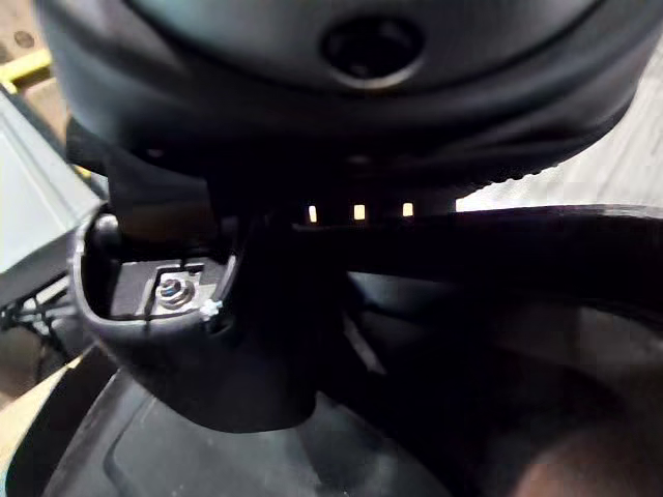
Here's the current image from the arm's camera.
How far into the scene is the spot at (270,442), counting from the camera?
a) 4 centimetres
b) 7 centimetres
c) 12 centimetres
c)
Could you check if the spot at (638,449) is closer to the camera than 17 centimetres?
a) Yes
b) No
a)
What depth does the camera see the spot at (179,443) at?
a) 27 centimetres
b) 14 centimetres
b)
